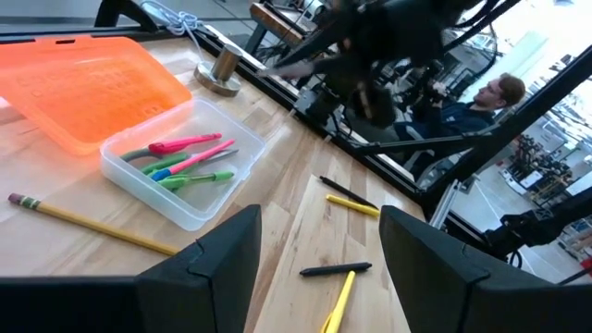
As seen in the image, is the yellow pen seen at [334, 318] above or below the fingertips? below
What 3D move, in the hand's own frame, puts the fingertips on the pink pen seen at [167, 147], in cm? 17.1 centimetres left, 4.5 centimetres down, 25.6 centimetres forward
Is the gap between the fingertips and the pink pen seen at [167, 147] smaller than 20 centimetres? no
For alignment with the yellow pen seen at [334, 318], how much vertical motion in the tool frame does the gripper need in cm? 22.0 centimetres down
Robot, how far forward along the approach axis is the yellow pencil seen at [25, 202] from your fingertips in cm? 12.4 centimetres
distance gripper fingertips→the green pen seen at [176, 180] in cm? 27.4 centimetres
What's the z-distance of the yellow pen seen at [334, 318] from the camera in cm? 33.9 centimetres
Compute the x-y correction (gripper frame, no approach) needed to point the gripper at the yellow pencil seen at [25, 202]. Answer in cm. 23.6 centimetres left, 5.4 centimetres down
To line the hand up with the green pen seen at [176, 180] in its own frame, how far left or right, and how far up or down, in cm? 15.0 centimetres left, 7.3 centimetres down
